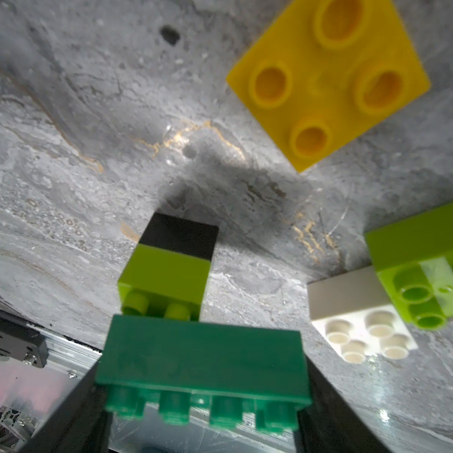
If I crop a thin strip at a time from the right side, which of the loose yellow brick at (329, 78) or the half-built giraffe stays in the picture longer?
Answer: the half-built giraffe
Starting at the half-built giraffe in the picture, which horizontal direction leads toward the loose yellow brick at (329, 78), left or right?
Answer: right
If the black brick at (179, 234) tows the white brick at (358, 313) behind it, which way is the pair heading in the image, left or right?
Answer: left
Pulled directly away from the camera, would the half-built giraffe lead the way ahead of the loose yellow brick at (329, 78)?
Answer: yes
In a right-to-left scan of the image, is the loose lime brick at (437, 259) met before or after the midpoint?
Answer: before
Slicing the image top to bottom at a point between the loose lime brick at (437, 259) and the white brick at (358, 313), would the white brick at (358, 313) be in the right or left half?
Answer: left
